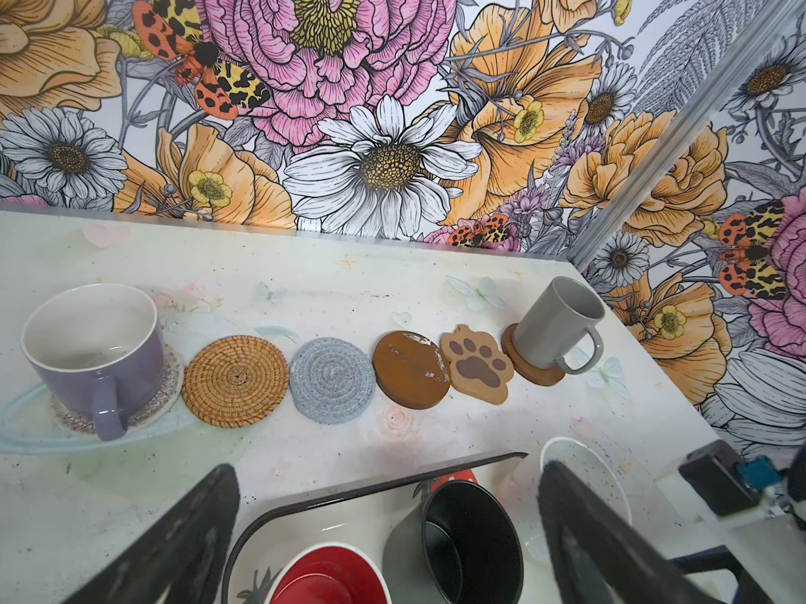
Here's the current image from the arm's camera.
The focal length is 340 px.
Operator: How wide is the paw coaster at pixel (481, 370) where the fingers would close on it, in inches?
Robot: approximately 4.5 inches
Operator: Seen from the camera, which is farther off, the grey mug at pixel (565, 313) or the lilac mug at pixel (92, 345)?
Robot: the grey mug
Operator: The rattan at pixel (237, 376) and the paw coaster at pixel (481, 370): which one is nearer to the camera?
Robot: the rattan
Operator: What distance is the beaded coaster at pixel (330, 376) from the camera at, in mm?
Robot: approximately 413 millimetres
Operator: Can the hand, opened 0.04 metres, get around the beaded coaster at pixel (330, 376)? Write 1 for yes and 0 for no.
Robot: 0
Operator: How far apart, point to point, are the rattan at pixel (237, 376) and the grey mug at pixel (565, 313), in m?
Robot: approximately 0.423 metres
